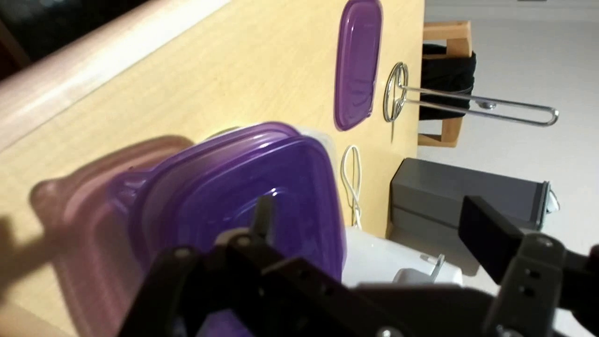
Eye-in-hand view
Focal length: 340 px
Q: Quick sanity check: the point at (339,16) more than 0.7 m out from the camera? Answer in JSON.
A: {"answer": false}
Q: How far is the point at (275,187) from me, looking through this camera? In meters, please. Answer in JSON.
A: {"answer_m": 0.290}
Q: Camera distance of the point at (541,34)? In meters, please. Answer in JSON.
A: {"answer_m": 1.883}
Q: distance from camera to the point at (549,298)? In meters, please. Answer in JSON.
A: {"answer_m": 0.083}
